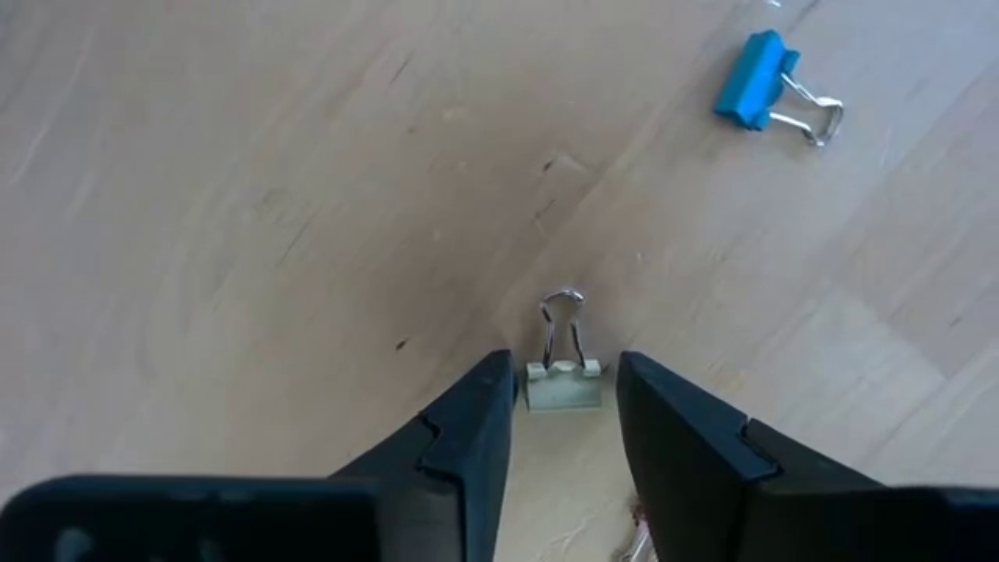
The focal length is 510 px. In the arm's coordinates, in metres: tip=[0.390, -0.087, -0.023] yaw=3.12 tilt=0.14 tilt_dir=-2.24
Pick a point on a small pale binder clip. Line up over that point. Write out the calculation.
Small pale binder clip: pixel (564, 375)
Going straight down, the gripper lands at: (551, 374)
Offset right in the picture ≈ 0.000 m
Offset up in the picture ≈ 0.005 m
Picture right, in the arm's axes = (cos(yaw), sin(yaw)) = (cos(3.12), sin(3.12)) = (-1.000, 0.022)
Picture up, in the arm's axes = (-sin(yaw), cos(yaw)) = (-0.022, -1.000)
Move = offset right · picture right + offset up · picture up = 0.000 · (-1.000, 0.022) + 0.005 · (-0.022, -1.000) = (0.000, -0.005) m
New position = tip + move = (0.390, -0.087) + (0.000, -0.005) = (0.390, -0.092) m
Length of the move = √(0.000² + (-0.005)²) = 0.005 m
Lined up before moving (within 0.02 m)? 0.005 < 0.02, so yes
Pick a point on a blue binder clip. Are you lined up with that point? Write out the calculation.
Blue binder clip: pixel (756, 81)
Going straight down, the gripper lands at: (551, 374)
Offset right in the picture ≈ 0.030 m
Offset up in the picture ≈ 0.058 m
Picture right, in the arm's axes = (cos(yaw), sin(yaw)) = (cos(3.12), sin(3.12)) = (-1.000, 0.022)
Picture up, in the arm's axes = (-sin(yaw), cos(yaw)) = (-0.022, -1.000)
Move = offset right · picture right + offset up · picture up = 0.030 · (-1.000, 0.022) + 0.058 · (-0.022, -1.000) = (-0.031, -0.057) m
New position = tip + move = (0.390, -0.087) + (-0.031, -0.057) = (0.359, -0.144) m
Length of the move = √((-0.031)² + (-0.057)²) = 0.065 m
Lined up (within 0.02 m)? 0.065 ≥ 0.02, so no
